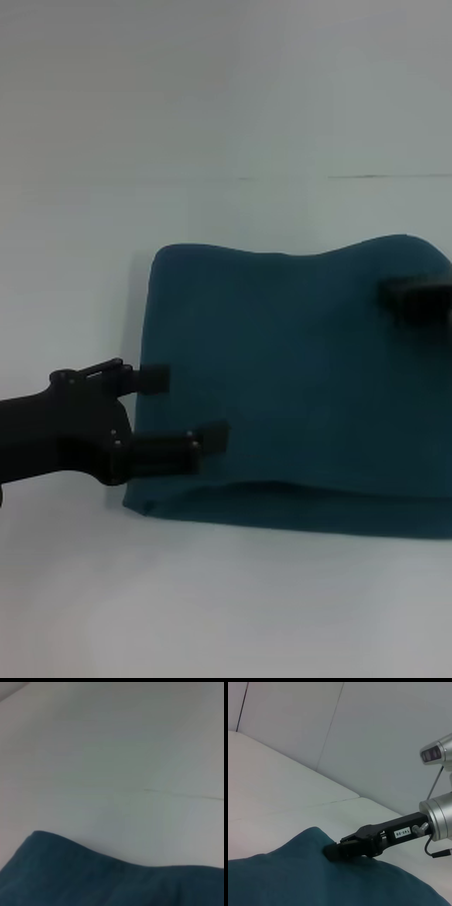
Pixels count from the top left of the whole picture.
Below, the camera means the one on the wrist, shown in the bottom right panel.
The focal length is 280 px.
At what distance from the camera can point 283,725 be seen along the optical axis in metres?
0.990

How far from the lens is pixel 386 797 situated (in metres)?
0.832

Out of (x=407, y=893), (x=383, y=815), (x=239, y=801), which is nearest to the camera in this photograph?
(x=407, y=893)

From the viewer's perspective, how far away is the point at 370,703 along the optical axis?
833mm

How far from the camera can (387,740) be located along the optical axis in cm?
81.7

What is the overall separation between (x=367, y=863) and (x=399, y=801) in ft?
1.404

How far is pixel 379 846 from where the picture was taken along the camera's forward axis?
396mm

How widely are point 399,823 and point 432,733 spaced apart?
0.443 meters

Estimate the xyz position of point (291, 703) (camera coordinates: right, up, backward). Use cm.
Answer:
(-16.1, 30.2, -96.4)

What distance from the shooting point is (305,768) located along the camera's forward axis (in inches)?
36.55

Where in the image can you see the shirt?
[296, 878]

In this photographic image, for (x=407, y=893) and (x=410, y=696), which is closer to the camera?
(x=407, y=893)

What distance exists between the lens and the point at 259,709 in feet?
3.382

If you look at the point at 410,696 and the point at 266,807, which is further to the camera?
the point at 410,696

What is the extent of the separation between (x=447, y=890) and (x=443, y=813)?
159mm

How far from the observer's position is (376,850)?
39.6cm

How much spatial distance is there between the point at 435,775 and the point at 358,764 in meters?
0.228

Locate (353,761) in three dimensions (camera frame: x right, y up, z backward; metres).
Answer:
(0.042, 0.100, -0.873)
